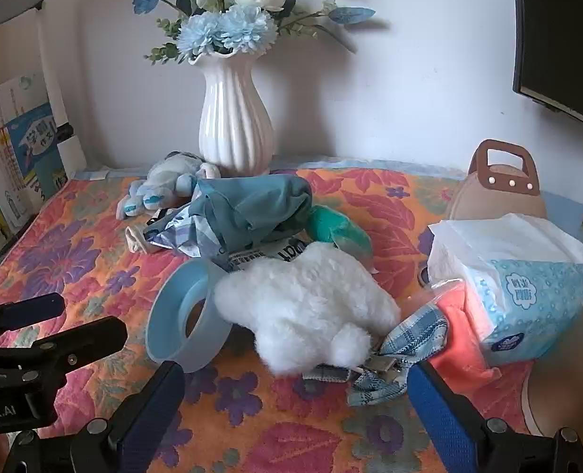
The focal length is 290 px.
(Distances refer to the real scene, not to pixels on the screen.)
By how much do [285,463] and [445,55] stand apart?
482mm

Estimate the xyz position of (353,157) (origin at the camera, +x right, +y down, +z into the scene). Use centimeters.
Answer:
(9.6, -12.6, 43.9)

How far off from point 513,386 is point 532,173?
0.182m

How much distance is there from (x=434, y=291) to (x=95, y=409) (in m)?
0.224

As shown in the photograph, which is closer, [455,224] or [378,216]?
[455,224]

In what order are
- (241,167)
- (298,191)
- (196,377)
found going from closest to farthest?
(196,377) < (298,191) < (241,167)

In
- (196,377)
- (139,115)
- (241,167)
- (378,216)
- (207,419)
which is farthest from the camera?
(139,115)

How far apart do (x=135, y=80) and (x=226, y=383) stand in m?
0.502

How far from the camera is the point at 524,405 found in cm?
10.9

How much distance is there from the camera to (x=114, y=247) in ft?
0.894

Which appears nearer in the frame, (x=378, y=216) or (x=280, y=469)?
(x=280, y=469)

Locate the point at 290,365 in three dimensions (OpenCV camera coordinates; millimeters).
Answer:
(-1, 53, 112)

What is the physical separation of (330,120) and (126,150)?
0.380 m

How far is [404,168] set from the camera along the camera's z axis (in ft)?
1.241

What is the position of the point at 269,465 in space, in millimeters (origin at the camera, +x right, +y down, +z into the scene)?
(-11, 107, 106)

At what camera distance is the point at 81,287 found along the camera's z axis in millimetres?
221

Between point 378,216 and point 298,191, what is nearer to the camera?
point 298,191

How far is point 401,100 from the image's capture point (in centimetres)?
37.2

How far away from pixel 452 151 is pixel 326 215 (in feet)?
1.031

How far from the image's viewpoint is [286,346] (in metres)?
0.114

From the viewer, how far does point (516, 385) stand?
0.122 meters

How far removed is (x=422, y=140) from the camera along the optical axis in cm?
40.0

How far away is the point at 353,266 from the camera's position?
0.502ft
